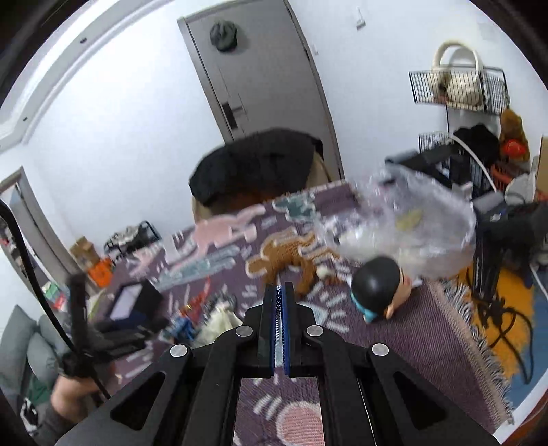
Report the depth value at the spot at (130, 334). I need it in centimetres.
Roughly 18.9 cm.
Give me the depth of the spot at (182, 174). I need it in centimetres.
Its depth is about 164.5 cm.
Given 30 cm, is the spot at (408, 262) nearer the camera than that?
Yes.
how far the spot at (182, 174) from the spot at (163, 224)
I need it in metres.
Roughly 0.565 m.
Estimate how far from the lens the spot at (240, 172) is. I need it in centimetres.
The camera is 72.0 cm from the spot at (240, 172).
